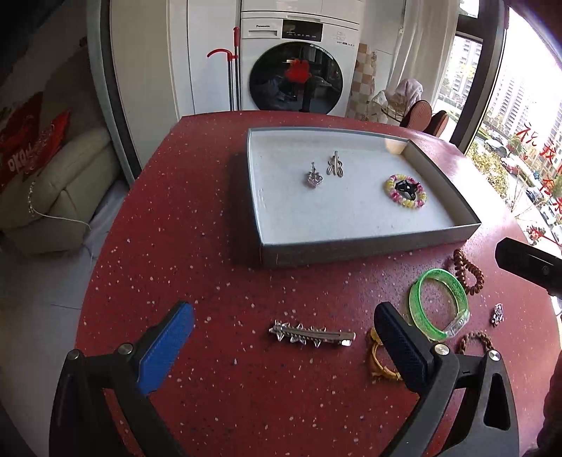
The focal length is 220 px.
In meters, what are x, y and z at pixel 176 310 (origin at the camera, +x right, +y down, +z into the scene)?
(-0.053, 0.035, 0.094)

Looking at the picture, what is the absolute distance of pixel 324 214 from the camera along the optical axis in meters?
0.23

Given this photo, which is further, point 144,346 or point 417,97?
point 417,97

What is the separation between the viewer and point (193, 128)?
367mm

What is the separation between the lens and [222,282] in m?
0.18

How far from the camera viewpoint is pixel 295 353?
14.8cm

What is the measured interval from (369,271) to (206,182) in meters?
0.22

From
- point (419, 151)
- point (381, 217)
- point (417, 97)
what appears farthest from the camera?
point (417, 97)

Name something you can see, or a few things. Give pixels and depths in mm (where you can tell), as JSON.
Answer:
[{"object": "silver bow-shaped brooch", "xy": [335, 164], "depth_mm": 288}, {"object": "pink stone", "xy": [313, 178], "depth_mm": 262}, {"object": "yellow cord bracelet", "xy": [381, 362]}, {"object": "cream sofa", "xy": [60, 190]}, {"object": "small silver charm", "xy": [497, 314]}]

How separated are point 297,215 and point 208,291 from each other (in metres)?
0.12

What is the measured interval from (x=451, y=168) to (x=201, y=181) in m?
0.50

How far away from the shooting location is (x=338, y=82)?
36.47 inches

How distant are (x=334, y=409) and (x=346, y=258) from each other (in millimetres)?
132

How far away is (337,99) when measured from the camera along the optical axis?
1.01 m

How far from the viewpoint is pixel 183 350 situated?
0.14 m

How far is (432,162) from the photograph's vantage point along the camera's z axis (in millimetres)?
282

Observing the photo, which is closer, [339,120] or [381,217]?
[381,217]

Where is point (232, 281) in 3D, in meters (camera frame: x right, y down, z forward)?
(-0.044, 0.035, 0.182)
